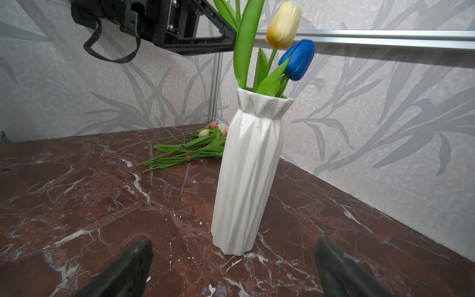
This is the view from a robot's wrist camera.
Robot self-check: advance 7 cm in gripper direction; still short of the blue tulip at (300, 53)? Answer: Yes
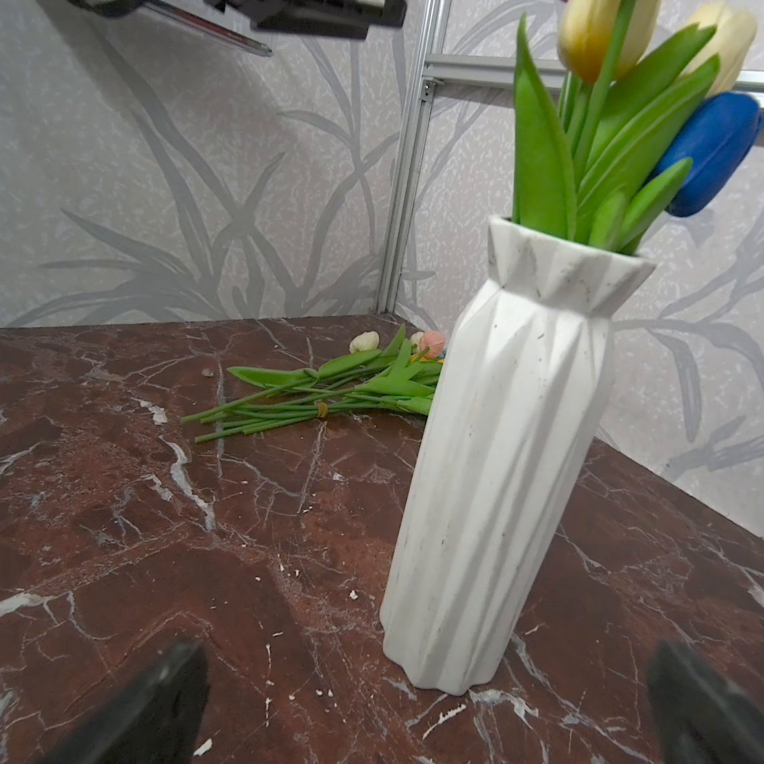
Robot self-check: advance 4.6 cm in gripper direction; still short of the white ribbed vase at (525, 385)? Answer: Yes
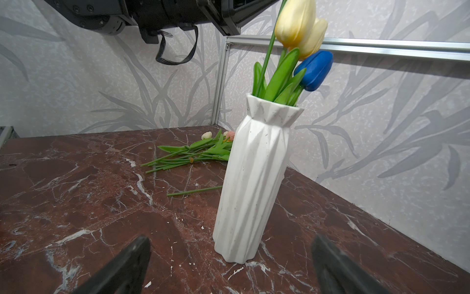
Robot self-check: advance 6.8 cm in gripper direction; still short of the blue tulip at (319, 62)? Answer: Yes
